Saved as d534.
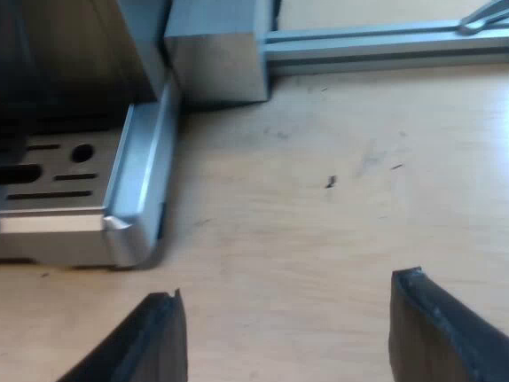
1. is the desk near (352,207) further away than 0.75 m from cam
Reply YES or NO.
NO
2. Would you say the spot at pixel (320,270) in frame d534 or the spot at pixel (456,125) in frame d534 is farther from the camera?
The spot at pixel (456,125) in frame d534
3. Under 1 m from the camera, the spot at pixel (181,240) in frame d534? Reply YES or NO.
YES
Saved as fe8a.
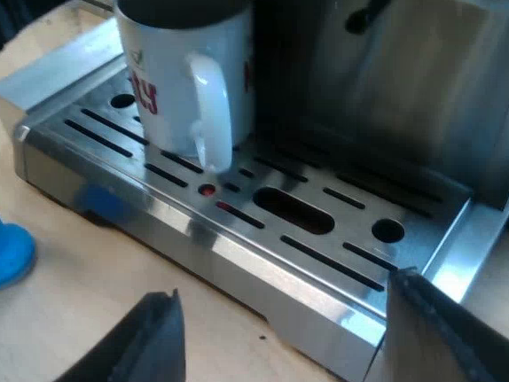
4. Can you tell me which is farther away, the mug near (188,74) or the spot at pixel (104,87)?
The spot at pixel (104,87)
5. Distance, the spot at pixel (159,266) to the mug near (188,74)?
0.135 m
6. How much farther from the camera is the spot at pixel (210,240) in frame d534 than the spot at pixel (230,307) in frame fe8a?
0.075 m
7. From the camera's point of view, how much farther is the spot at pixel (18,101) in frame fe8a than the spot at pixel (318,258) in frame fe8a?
0.117 m
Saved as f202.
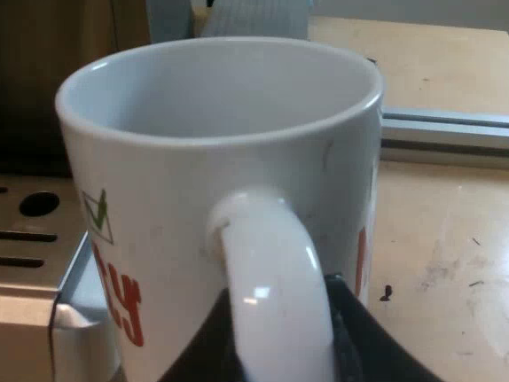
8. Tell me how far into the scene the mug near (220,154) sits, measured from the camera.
0.104 m
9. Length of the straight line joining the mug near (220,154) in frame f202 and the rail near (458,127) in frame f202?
0.330 m
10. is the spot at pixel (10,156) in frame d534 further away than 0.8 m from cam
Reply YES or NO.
NO
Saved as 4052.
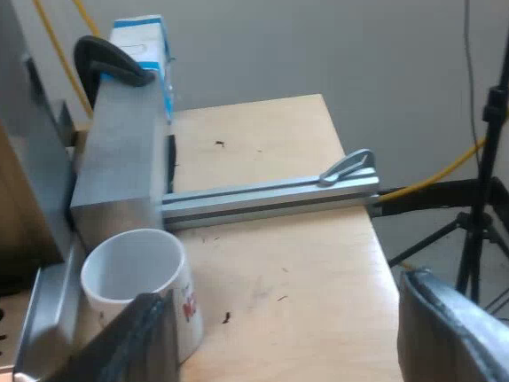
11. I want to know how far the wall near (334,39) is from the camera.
1.311 m
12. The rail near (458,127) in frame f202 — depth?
0.393 m
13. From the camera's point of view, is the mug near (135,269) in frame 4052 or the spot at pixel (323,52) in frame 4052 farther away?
The spot at pixel (323,52) in frame 4052
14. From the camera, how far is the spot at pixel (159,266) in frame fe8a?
0.372 m
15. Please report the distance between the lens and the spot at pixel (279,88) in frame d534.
0.513 m
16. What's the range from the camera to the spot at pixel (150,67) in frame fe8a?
0.316 m
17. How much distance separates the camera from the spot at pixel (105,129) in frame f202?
0.111 m
